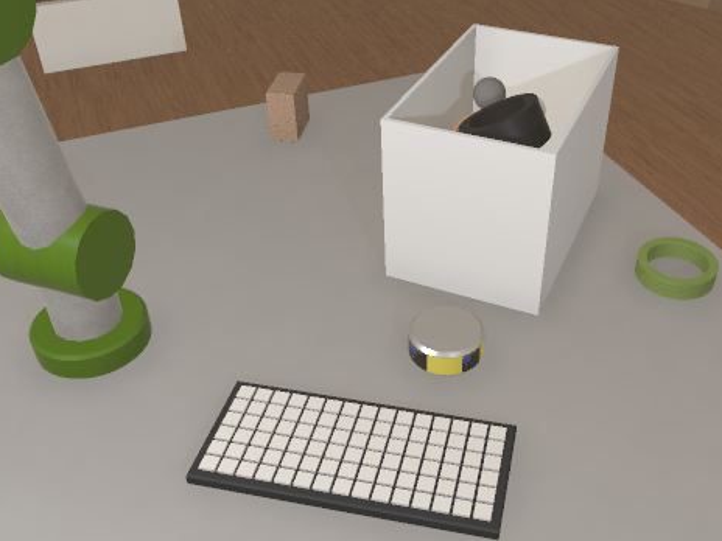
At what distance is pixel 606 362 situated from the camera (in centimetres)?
91.9

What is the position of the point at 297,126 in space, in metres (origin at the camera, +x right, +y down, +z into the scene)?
(-0.098, -0.227, 1.331)

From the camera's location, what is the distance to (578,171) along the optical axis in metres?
1.002

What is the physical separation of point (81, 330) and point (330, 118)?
620 mm

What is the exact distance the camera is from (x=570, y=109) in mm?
1136

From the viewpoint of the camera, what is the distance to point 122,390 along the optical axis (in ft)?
3.030

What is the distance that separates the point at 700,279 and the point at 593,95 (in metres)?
0.258

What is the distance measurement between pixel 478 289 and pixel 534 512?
0.311 metres

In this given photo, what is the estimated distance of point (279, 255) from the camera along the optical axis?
1104 mm

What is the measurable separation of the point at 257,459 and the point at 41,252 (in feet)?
0.977

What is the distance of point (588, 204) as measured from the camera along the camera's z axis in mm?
1154

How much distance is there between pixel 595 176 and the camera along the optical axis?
1.144 metres

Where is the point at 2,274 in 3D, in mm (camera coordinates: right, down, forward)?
(-371, 4, 898)

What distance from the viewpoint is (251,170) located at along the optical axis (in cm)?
127.8

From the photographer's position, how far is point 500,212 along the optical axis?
92.5 cm

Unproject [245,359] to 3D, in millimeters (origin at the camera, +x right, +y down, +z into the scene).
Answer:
(-129, 100, 952)

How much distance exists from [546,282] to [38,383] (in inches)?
23.04

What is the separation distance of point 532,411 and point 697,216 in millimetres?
1535
